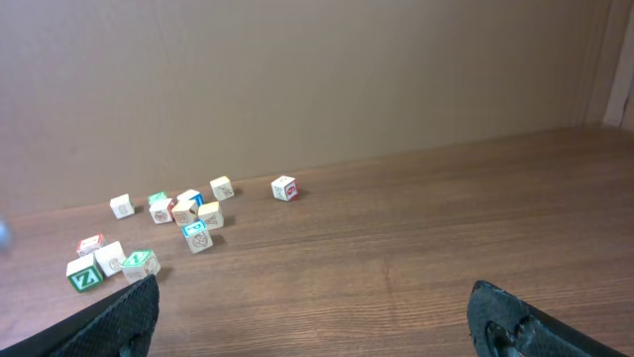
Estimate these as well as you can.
<question>Quick one: how much further out is the point at <239, 169> than the point at <546, 191>? Use mm.</question>
<answer>209</answer>
<question>Hey, which is nearer the camera, the point at <197, 95> or the point at <547, 196>?</question>
<answer>point at <547, 196></answer>
<question>Depth to the point at <129, 219>, please. Use mm.</question>
<answer>569</answer>
<question>Along the viewing direction, how far away is the point at <249, 218>? Use mm.</question>
<answer>501</answer>
<question>Estimate how far the point at <129, 219> lies from the point at <546, 191> in the physical scene. Use mm.</question>
<answer>660</answer>
<question>I need to know if the point at <611, 105> is closer than 340 millimetres to the camera.</question>
<answer>no</answer>
<question>The point at <239, 169> is how far from the point at <547, 196>? Use mm.</question>
<answer>508</answer>
